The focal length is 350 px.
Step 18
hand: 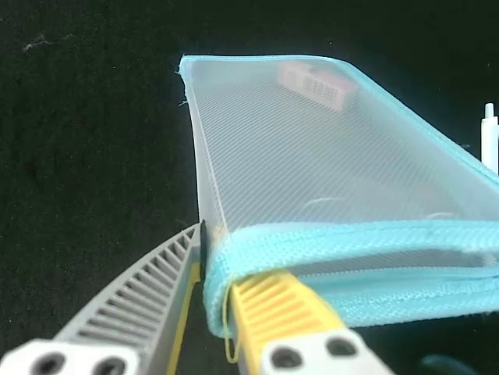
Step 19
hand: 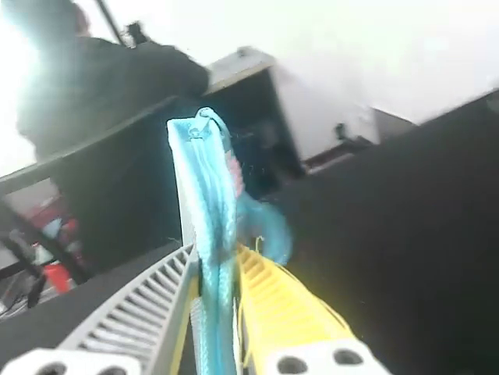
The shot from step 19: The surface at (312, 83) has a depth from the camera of 64.2 inches.
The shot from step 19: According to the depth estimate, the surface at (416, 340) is 12.7 inches from the camera.
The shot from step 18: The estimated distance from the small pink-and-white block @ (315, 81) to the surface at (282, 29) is 2.7 inches.
